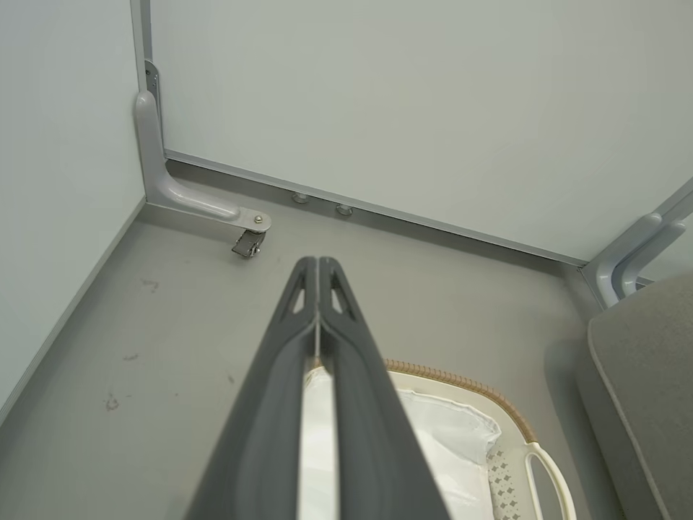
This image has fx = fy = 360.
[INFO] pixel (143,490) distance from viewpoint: 15.0in
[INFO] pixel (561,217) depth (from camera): 29.2in
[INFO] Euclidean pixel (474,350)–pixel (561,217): 12.9in
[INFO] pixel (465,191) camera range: 27.4in
